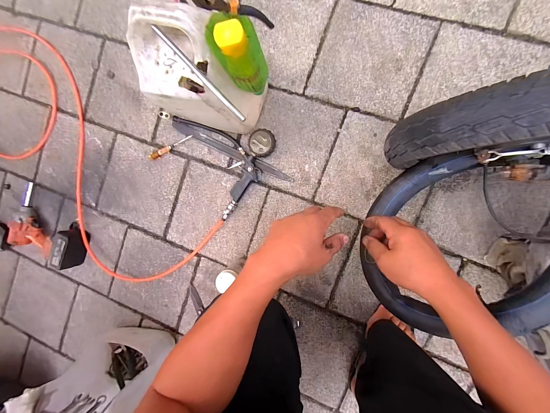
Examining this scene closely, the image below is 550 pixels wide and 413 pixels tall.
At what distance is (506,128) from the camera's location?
0.844 feet

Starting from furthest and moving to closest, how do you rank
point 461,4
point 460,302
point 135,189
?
point 135,189 → point 461,4 → point 460,302

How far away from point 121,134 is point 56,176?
0.256m

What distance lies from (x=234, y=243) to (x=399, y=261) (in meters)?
0.441

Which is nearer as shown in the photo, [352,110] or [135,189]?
[352,110]

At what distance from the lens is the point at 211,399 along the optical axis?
30.8 centimetres

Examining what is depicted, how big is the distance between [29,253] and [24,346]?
30.5 cm

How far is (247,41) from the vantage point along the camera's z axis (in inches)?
13.65

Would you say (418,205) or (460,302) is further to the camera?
(418,205)

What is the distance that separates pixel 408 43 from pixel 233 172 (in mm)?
527

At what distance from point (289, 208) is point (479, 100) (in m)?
0.446

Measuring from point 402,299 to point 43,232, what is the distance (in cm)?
98.9

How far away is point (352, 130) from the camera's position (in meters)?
0.623

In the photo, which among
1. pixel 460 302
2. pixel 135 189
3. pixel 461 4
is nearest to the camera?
pixel 460 302

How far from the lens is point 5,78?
2.631ft

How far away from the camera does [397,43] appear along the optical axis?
59.3 centimetres

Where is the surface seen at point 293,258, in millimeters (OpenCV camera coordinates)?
(25, 69, 331)

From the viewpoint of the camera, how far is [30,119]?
76.4cm

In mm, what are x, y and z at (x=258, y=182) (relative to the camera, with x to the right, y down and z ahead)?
(-43, -65, 668)

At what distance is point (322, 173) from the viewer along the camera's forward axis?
643mm

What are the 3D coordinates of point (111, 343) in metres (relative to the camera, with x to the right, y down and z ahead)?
(-0.485, 0.405, 0.737)

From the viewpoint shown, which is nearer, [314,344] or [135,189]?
[314,344]

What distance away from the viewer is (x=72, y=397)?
590 mm
